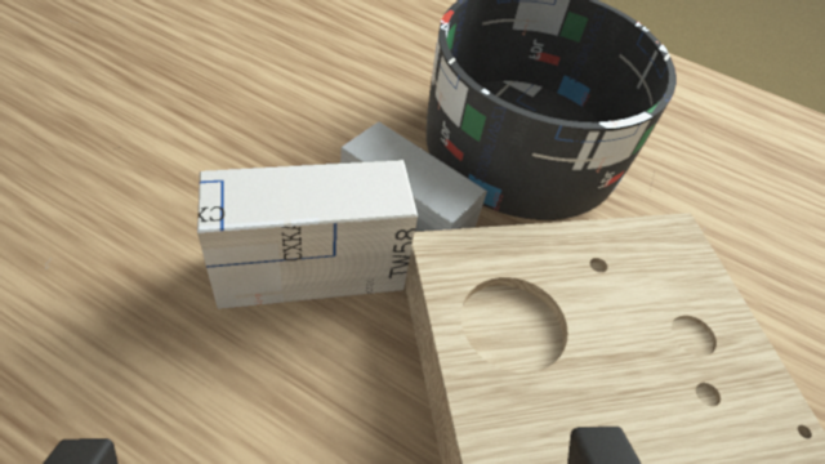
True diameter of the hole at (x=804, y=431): 6 mm
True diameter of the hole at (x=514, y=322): 45 mm
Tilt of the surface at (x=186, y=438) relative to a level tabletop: 0 deg
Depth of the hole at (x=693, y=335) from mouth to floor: 3 mm
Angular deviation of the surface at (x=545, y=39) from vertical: 2 deg
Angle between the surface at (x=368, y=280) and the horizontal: 90 deg
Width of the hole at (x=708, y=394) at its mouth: 10 mm
